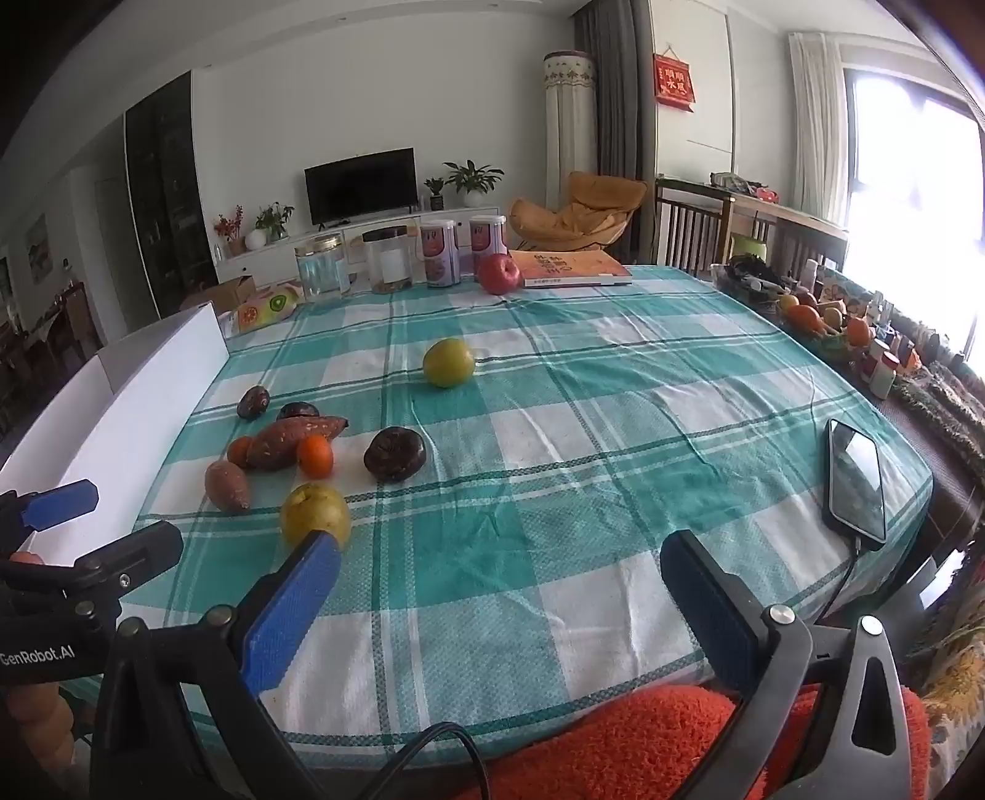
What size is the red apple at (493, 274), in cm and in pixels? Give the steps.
Physical size ≈ 6.6 cm
Edges: (479, 282), (516, 264)
Apparent size = √((516 − 479)² + (282 − 264)²) = 41 px
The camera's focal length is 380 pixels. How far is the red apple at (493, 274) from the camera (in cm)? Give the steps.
Depth = focal length × physical size ÷ apparent size = 380 × 6.6 ÷ 41 = 61.2 cm
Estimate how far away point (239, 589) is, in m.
0.199
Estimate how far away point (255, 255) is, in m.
2.314
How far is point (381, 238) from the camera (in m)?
0.586
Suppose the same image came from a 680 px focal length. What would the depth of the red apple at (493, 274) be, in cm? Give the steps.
Depth = focal length × physical size ÷ apparent size = 680 × 6.6 ÷ 41 = 109.5 cm
